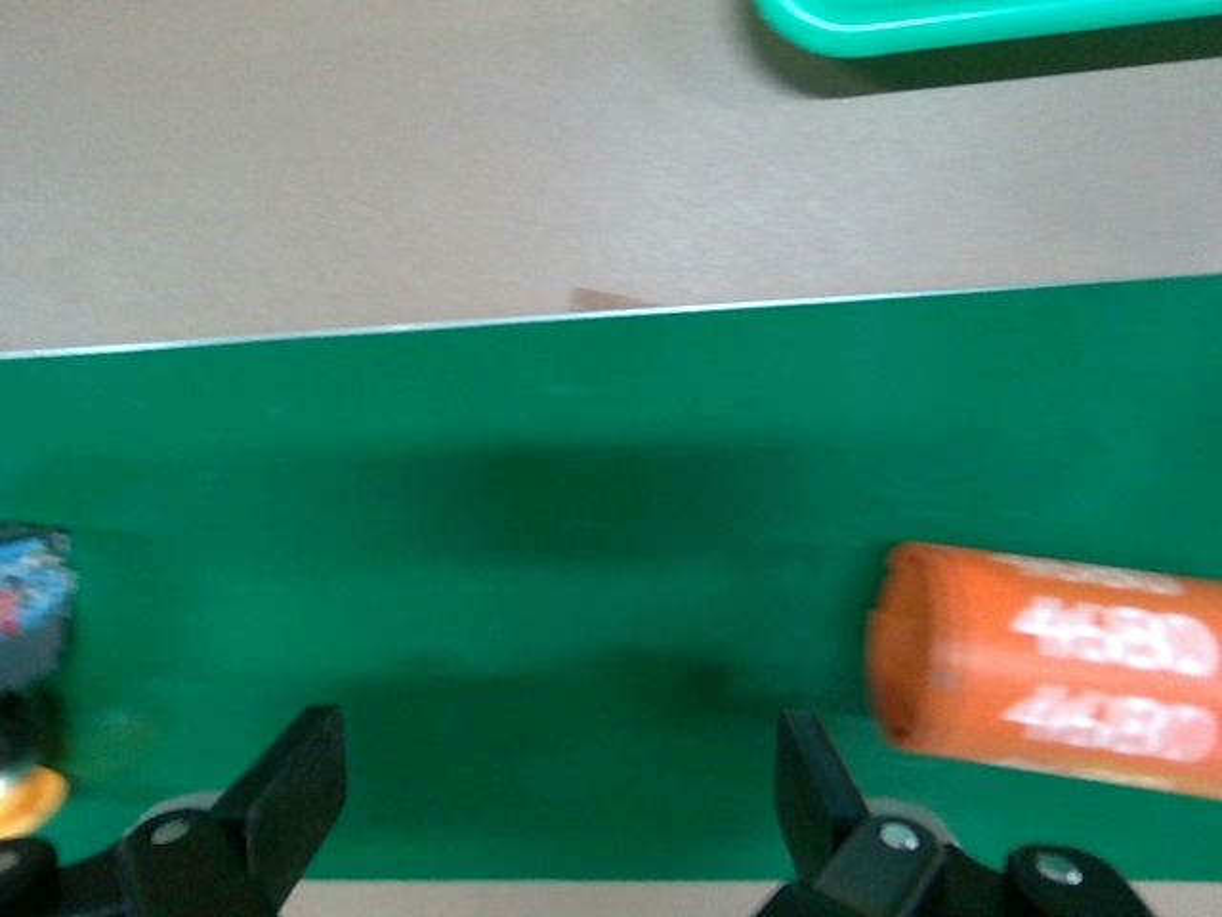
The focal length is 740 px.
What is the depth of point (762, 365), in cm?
17.3
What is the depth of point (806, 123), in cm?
23.0
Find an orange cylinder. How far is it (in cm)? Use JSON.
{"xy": [1053, 669], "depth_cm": 14.3}
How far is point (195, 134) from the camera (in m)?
0.247
